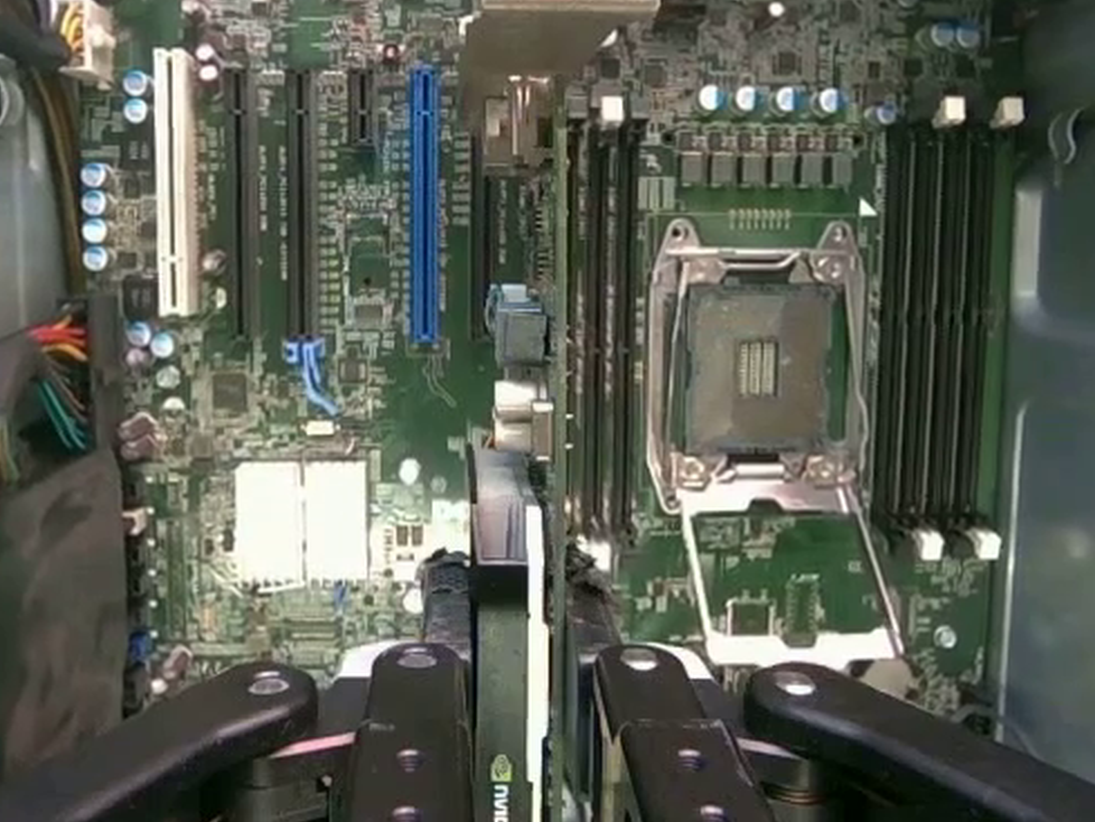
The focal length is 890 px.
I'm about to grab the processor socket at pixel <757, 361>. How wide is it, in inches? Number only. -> 3.0
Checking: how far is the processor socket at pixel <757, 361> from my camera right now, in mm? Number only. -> 306
